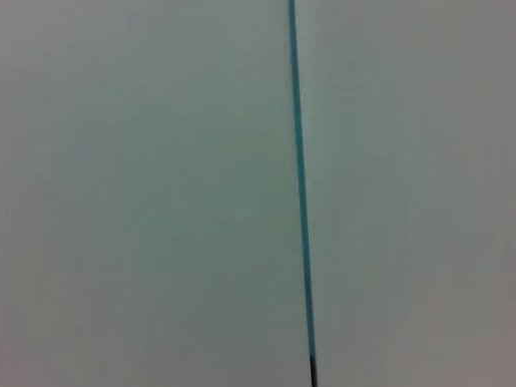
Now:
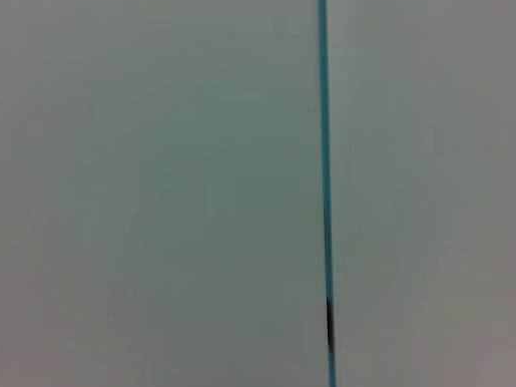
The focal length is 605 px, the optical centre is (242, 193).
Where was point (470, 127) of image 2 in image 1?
[457, 69]
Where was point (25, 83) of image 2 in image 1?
[41, 37]
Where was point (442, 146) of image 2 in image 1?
[430, 88]
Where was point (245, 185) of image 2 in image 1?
[247, 128]
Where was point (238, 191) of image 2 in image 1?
[241, 134]
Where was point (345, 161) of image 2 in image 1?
[339, 104]
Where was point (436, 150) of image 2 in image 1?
[424, 91]
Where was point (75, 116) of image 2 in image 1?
[88, 67]
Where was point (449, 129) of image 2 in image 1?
[437, 71]
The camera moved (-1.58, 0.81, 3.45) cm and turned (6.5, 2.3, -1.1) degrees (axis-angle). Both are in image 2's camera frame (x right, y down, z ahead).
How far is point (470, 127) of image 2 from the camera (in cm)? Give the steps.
Same point in image 1: (457, 69)
Lens distortion: small
Without the rotation = (457, 69) rotated by (-6.5, -2.3, 1.1) degrees = (428, 144)
Disparity in x = 428 - 470 = -42 px
Pixels from centre = 428 - 242 = 186 px
Depth = (focal length * move right - pixels from centre * move ahead) / disparity = (605 * (-1.58) - 186 * 3.45) / (-42) = (-955.9 - 641.7) / (-42) = -1597.6 / (-42) = 38.0 cm
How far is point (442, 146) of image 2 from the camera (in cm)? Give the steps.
Same point in image 1: (430, 88)
Lens distortion: small
Without the rotation = (430, 88) rotated by (-6.5, -2.3, 1.1) degrees = (403, 162)
Disparity in x = 403 - 442 = -39 px
Pixels from centre = 403 - 242 = 161 px
Depth = (focal length * move right - pixels from centre * move ahead) / disparity = (605 * (-1.58) - 161 * 3.45) / (-39) = (-955.9 - 555.45) / (-39) = -1511.35 / (-39) = 38.8 cm
